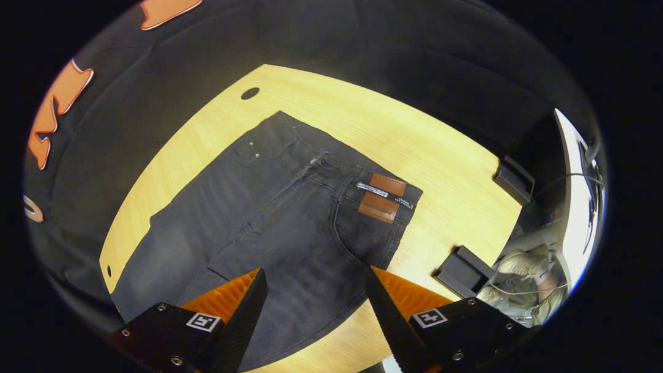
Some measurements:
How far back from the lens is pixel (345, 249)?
Approx. 21.1cm.

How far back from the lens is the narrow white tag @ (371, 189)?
Approx. 23.2cm.

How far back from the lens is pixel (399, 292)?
Approx. 10.1cm.

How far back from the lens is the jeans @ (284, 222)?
Approx. 23.9cm.

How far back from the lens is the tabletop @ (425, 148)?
Approx. 25.9cm.

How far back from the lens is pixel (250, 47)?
Approx. 44.4cm.

